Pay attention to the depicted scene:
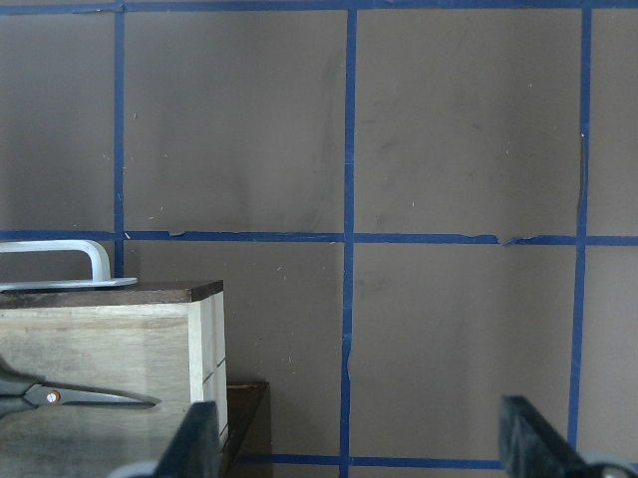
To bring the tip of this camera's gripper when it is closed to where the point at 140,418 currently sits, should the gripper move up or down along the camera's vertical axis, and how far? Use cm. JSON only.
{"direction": "down", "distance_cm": 8.5}

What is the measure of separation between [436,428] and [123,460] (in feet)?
0.998

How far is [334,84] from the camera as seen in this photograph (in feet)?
1.557

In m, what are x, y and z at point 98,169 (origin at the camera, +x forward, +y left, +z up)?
(0.489, 0.235, 0.075)

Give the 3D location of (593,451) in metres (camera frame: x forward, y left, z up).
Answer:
(0.481, -0.286, -0.221)

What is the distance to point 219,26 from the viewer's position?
476 mm

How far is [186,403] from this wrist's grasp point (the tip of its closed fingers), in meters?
0.252

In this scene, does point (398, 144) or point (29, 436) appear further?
point (398, 144)

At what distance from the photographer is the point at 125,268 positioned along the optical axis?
0.493 meters

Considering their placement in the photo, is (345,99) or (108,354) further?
(345,99)

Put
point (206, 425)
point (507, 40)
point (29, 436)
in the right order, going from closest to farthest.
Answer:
point (206, 425), point (29, 436), point (507, 40)

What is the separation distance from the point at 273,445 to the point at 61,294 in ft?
0.884

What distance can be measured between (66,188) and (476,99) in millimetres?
438

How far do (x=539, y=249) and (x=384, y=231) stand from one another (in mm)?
160

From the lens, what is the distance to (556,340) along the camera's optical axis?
47.8 cm

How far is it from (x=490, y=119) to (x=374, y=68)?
130mm

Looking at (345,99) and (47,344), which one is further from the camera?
(345,99)

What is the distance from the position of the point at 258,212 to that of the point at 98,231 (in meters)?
0.173

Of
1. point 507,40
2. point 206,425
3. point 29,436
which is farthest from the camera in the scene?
point 507,40

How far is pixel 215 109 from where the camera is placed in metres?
0.481

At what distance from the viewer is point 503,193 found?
1.553ft

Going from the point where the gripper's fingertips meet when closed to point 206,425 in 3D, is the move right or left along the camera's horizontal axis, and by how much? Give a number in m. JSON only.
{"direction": "left", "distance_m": 0.045}

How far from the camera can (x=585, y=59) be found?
1.521 ft

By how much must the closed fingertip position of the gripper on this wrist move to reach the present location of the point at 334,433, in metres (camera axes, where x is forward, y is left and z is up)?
(0.331, -0.003, -0.147)

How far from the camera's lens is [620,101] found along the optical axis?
464 millimetres

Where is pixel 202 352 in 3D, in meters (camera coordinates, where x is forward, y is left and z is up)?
(0.355, 0.090, -0.085)

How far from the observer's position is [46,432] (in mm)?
372
